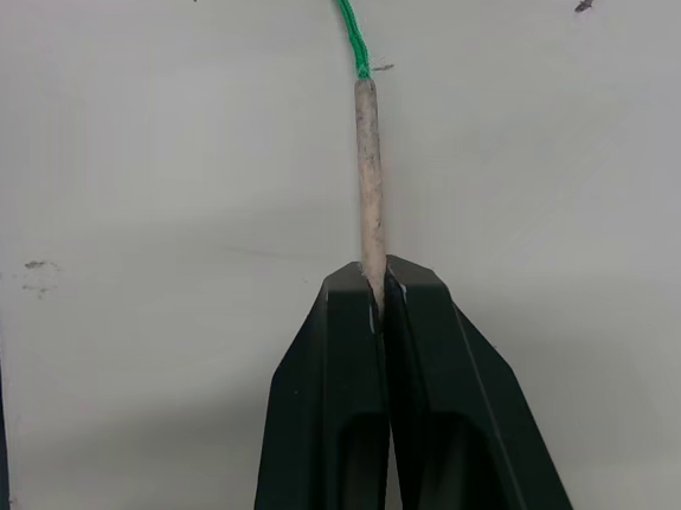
Q: how far away is the spot at pixel (567, 195) from the camera in this shot
Give it in centimetres. Round it. Answer in a sentence.
A: Looking through the camera, the spot at pixel (567, 195) is about 11 cm away.
Q: Compute the depth of the spot at pixel (243, 348) in camera coordinates. Give it in centimetres. Round it. Answer in a sentence.
A: From where the picture was taken, the spot at pixel (243, 348) is about 10 cm away.
Q: Estimate the distance between the camera and the spot at pixel (533, 69). Give it in centimetres. Round it. Answer in a sentence.
A: The distance from the camera to the spot at pixel (533, 69) is 12 cm.
